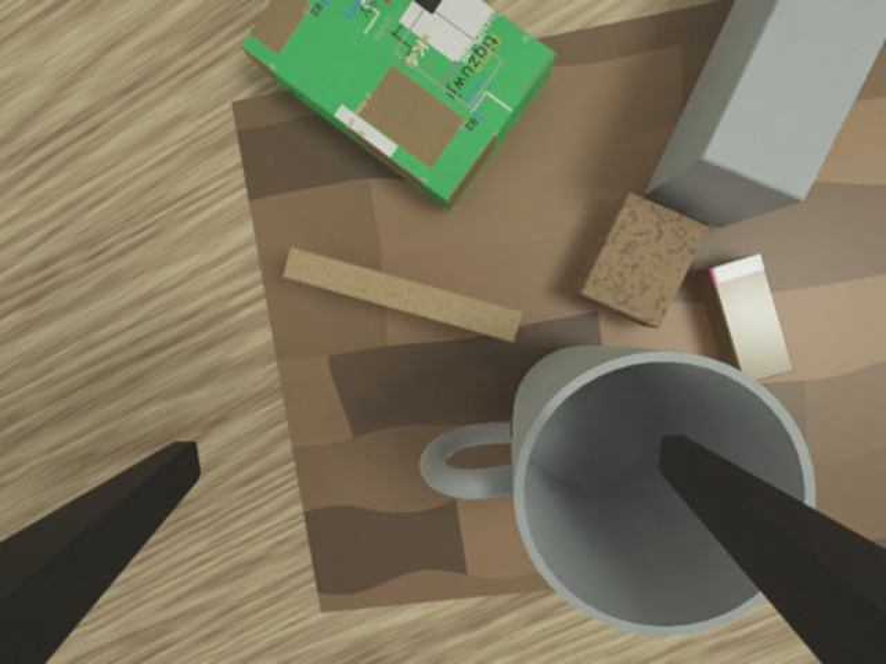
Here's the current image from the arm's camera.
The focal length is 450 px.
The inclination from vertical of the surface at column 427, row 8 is 90 degrees.
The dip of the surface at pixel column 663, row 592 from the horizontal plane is 87 degrees.
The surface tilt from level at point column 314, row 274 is 0 degrees.
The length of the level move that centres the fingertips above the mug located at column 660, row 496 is 70 mm.
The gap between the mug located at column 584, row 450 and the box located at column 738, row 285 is 37 mm.
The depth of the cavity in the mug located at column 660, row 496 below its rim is 95 mm.
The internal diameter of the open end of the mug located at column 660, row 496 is 83 mm.
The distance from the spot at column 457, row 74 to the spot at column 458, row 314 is 113 mm.
